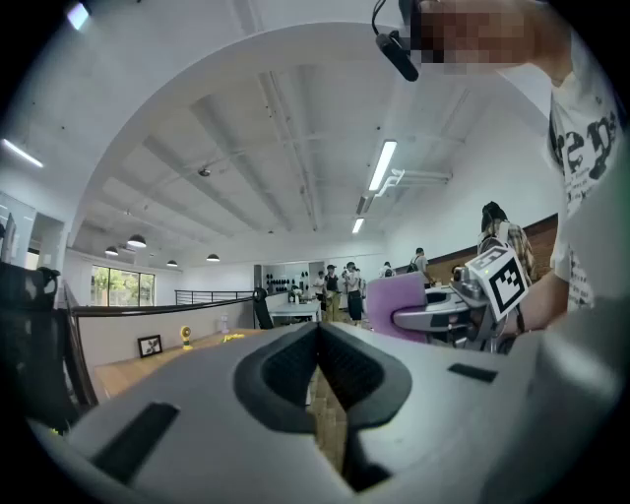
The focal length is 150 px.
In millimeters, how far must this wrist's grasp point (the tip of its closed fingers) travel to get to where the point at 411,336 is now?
153

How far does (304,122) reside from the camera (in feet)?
5.994

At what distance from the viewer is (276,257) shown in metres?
5.544

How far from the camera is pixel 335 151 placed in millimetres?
2390

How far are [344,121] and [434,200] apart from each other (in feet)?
8.986

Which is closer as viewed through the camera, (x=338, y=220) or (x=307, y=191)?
(x=307, y=191)

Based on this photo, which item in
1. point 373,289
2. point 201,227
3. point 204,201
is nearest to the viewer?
point 373,289

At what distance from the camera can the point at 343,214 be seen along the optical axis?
4.773m

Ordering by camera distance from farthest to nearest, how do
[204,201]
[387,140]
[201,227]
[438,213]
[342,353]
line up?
[201,227] > [204,201] > [438,213] > [387,140] > [342,353]

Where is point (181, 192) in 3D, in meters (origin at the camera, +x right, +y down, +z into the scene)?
(-3.451, -1.470, 2.915)

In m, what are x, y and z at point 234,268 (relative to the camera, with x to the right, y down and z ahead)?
(-3.099, 0.732, 5.270)

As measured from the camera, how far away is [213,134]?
5.617 feet

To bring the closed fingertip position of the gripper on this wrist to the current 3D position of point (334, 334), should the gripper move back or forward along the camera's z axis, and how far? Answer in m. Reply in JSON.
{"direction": "back", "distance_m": 0.022}

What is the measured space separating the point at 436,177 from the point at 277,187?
3.561 meters

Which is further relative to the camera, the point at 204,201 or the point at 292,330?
the point at 204,201

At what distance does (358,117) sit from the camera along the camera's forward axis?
5.678 ft

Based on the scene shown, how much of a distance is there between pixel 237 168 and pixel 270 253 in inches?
138.34

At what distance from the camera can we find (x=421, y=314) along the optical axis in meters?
0.158

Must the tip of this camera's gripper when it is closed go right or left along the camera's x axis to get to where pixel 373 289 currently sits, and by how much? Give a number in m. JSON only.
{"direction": "right", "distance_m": 0.083}

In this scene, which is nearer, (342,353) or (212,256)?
(342,353)

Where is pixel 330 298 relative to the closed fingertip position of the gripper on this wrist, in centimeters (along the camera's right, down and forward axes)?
(35.9, 117.3, 343.5)

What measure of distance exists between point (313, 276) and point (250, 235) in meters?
2.983

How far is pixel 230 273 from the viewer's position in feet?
17.040

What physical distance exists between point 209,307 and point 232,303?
1.151 ft

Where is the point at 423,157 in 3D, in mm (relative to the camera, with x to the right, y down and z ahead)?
(2075, -1752, 2198)

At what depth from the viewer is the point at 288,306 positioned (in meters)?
2.589

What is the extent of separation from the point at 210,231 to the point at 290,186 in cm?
381.0
